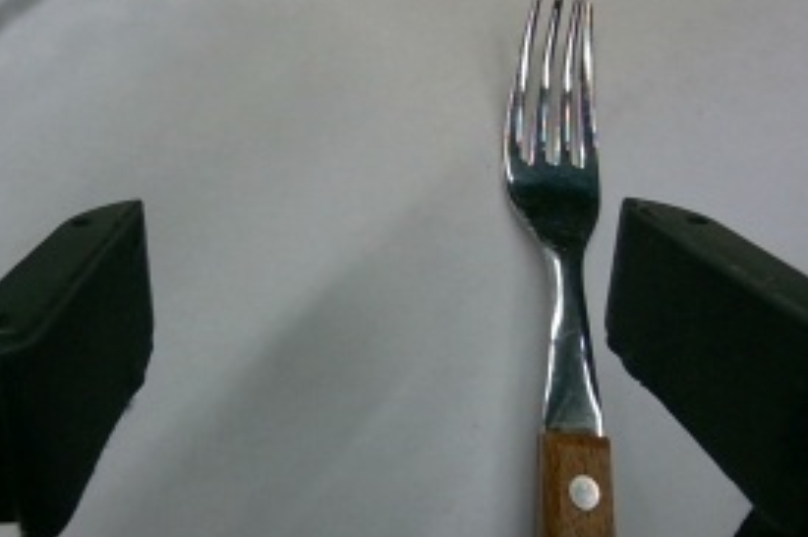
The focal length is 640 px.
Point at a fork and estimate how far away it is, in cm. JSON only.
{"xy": [549, 143], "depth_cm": 16.5}
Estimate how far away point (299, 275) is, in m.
0.150
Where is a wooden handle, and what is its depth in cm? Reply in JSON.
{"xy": [576, 455], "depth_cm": 12.7}
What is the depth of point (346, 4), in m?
0.180
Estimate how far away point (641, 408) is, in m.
0.141
